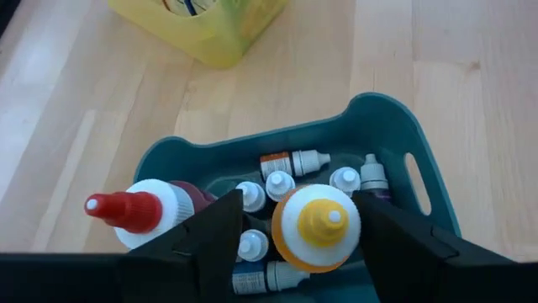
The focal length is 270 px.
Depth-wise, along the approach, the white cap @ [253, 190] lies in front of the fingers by 41 mm.
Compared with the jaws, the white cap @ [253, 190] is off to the left.
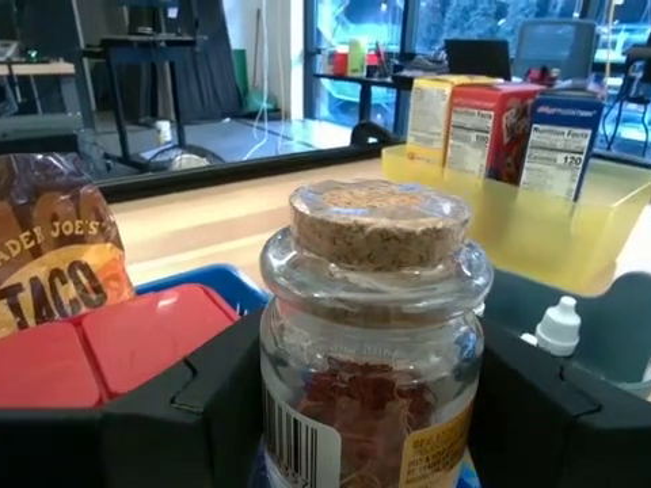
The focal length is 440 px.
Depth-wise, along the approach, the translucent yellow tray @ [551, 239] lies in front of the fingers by 179 mm.
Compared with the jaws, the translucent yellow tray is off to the right.
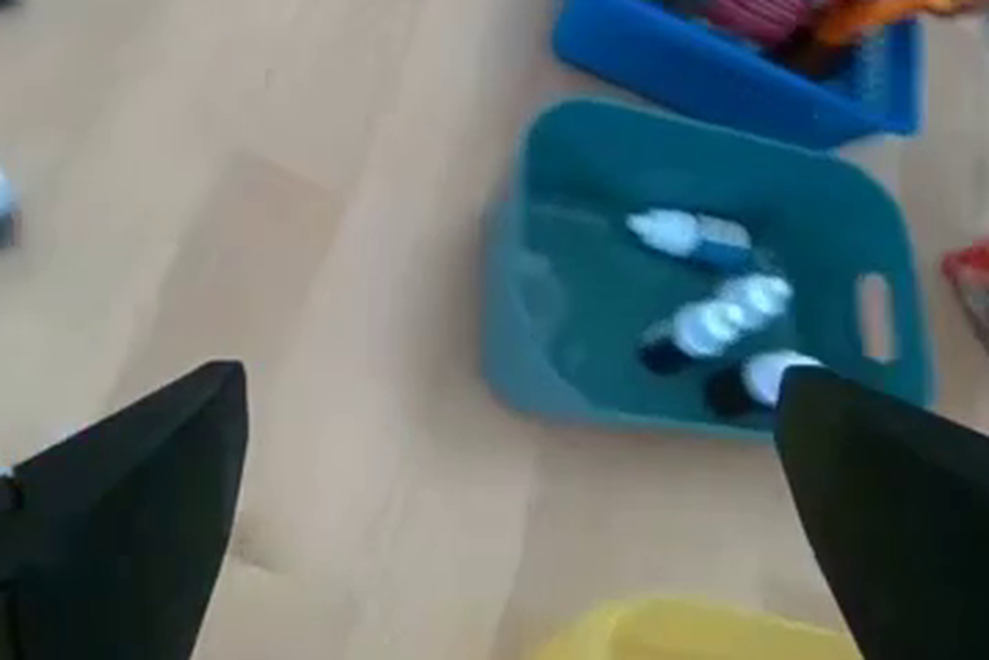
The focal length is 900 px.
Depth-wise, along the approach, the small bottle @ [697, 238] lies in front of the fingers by 233 mm.
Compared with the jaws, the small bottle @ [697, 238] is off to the right.
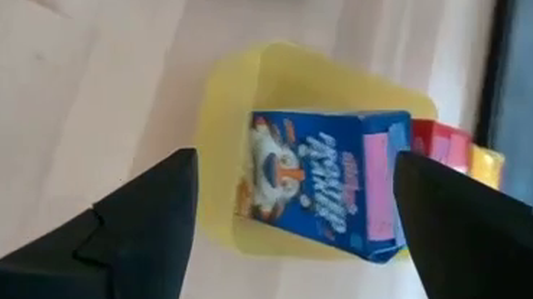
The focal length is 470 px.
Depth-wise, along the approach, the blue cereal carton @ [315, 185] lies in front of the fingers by 135 mm.
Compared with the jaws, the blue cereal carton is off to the right.
